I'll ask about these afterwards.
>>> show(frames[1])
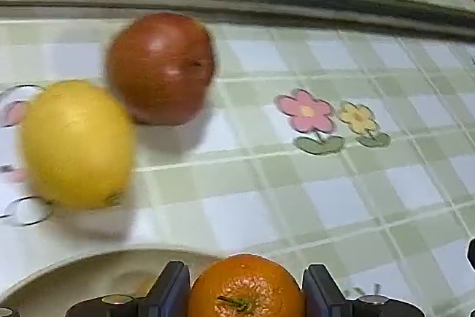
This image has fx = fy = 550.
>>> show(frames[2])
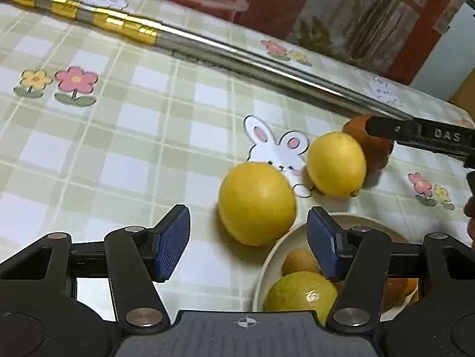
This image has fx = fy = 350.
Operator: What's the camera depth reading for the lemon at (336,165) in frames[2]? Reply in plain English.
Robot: As far as I can tell, the lemon at (336,165) in frames[2] is 29.1 cm from the camera.
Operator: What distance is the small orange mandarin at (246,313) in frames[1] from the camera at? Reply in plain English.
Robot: Seen from the camera, the small orange mandarin at (246,313) in frames[1] lies at a depth of 13.0 cm.
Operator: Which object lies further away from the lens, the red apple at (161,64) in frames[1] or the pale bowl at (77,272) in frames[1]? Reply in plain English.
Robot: In terms of distance to the camera, between the red apple at (161,64) in frames[1] and the pale bowl at (77,272) in frames[1] the larger belongs to the red apple.
